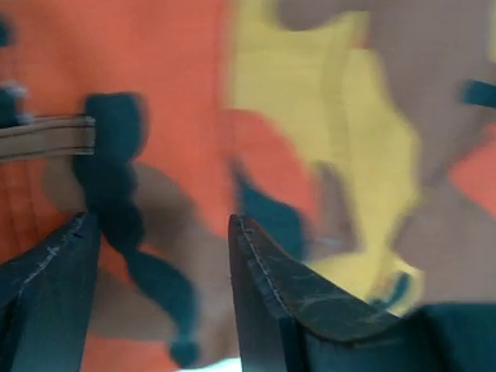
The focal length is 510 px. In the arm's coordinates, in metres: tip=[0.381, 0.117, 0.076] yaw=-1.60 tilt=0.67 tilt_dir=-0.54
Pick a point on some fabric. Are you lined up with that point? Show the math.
Fabric: at (341, 48)
Going straight down, the gripper lands at: (138, 199)
Gap right in the picture ≈ 0.084 m
Gap up in the picture ≈ 0.046 m
Picture right, in the arm's axes = (cos(yaw), sin(yaw)) = (cos(-1.60), sin(-1.60)) = (-0.029, -1.000)
Picture up, in the arm's axes = (-sin(yaw), cos(yaw)) = (1.000, -0.029)
Move = gap right × picture right + gap up × picture up = 0.084 × (-0.029, -1.000) + 0.046 × (1.000, -0.029) = (0.044, -0.085) m
Goal = tip + move = (0.381, 0.117) + (0.044, -0.085) = (0.425, 0.032) m
Distance to move = √(0.044² + (-0.085)²) = 0.096 m
Lined up (within 0.02 m)? 0.096 ≥ 0.02, so no
